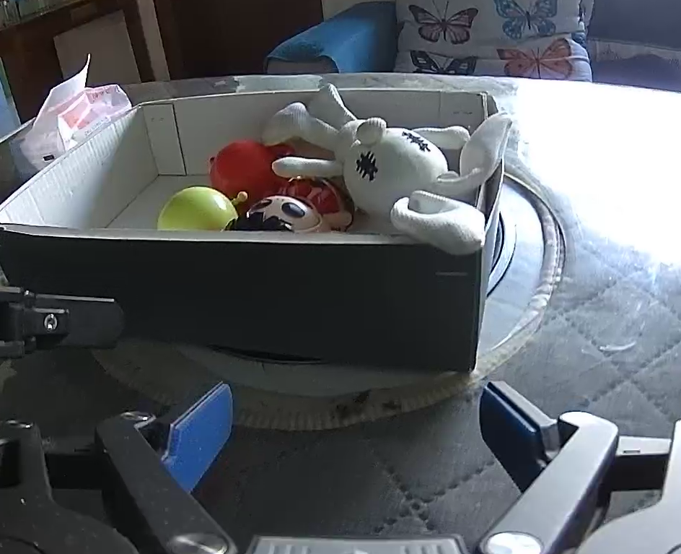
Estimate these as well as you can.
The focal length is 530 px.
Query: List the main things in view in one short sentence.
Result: There is an open box, a plush toy, some round colourful toys, a pink and white packet, a butterfly-print cushion and gripper jaws.
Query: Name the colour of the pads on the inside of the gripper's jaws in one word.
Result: Blue
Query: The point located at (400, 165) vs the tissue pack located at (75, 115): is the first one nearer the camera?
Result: Yes.
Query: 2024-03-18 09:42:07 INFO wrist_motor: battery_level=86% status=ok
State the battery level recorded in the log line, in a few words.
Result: 86%
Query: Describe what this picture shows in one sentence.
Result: An open box holding a pale plush toy and several colourful toys sits on a table in front of a gripper with two jaws.
